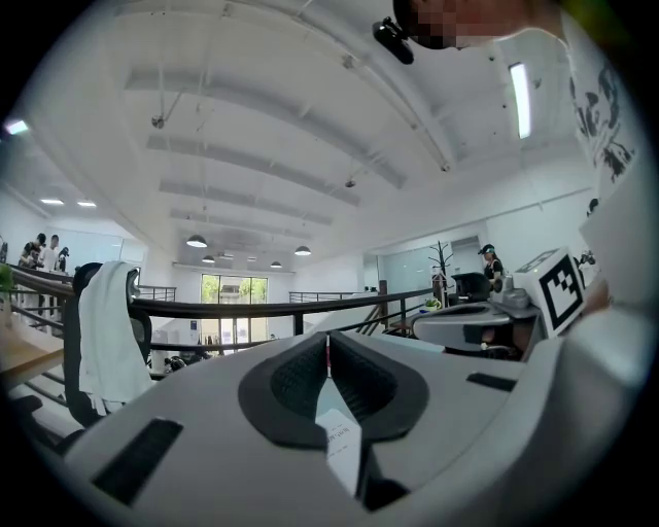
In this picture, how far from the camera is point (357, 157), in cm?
272.3
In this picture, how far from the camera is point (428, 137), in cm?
193.1
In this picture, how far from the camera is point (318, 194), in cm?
416.4
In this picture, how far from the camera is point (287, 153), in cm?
279.3
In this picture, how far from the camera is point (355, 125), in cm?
214.7
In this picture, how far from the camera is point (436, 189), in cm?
300.3
